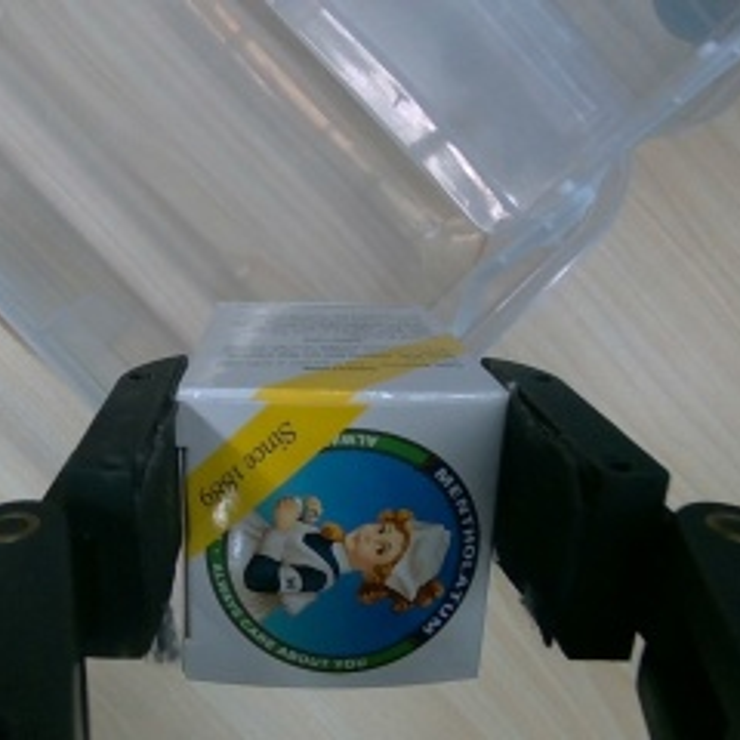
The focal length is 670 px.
> To get the round cartoon nurse label to the small box seen at (x=343, y=408), which way does it have to go in the frame: down or up?
up
> Can you tell me if the round cartoon nurse label is narrow enough for a gripper that opens to 2.1 centimetres?
no
